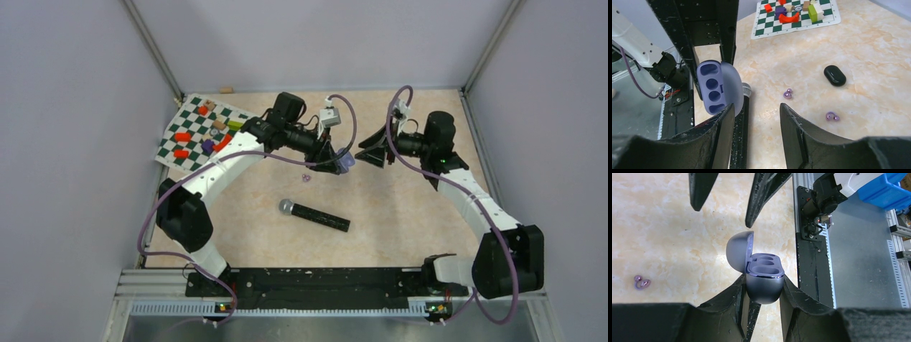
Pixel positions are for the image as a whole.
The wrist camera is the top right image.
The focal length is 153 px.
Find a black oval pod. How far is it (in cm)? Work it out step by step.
Location: (834, 76)
Endpoints: (827, 66), (842, 85)
Size in pixels = sqrt((842 - 827)^2 + (85 - 66)^2) = 24 px
Physical size ≈ 6.6 cm
Distance from the camera = focal length * physical size / size in pixels = 153 * 6.6 / 24 = 42.1 cm
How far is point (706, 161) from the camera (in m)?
0.069
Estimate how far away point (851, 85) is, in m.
0.383
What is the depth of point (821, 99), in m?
0.388
